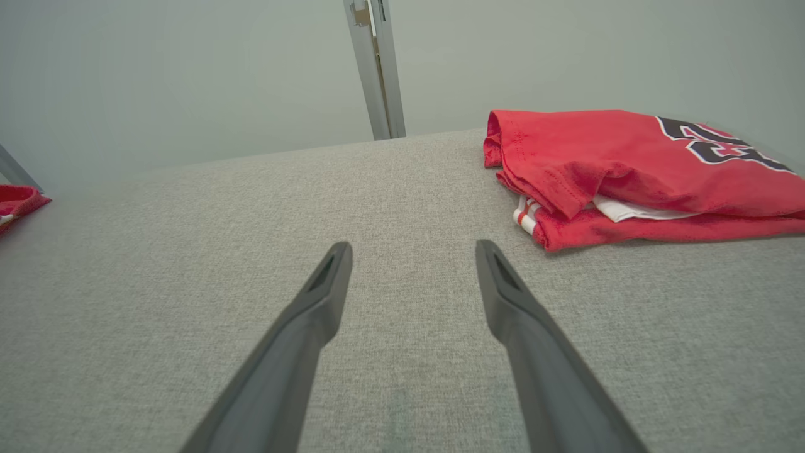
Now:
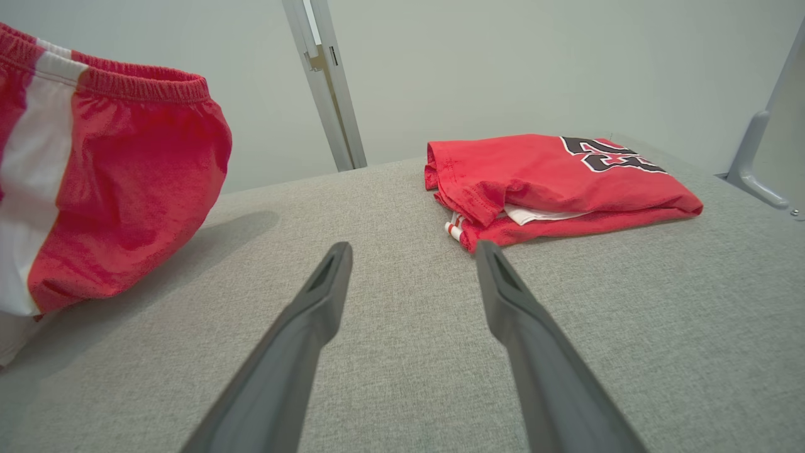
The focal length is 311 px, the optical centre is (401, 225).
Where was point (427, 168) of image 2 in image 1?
[488, 142]
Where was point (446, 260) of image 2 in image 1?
[514, 256]
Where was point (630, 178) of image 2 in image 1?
[755, 175]
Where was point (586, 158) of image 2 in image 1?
[692, 146]
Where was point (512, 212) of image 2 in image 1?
[603, 205]
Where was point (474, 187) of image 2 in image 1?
[560, 169]
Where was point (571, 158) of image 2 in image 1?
[673, 143]
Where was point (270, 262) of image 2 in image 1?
[301, 236]
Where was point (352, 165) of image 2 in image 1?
[389, 133]
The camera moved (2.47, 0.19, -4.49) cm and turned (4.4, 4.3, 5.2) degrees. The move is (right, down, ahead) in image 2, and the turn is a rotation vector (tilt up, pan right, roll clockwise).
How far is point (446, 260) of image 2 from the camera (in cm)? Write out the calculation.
Match in image 1: (514, 256)
Lens distortion: small
Without the rotation = (514, 256) rotated by (-4.4, -4.3, -5.2) degrees = (493, 270)
Shift in x = 493 - 446 = 47 px
Pixels from centre = 493 - 401 = 92 px
Depth = (focal length * move right - pixels from centre * move ahead) / shift = (311 * 2.47 - 92 * (-4.49)) / 47 = (768.17 - (-413.08)) / 47 = 1181.25 / 47 = 25.1 cm
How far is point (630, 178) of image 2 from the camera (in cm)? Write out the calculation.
Match in image 1: (755, 175)
Lens distortion: too large to triangulate
Depth by eye ~ 26.3 cm
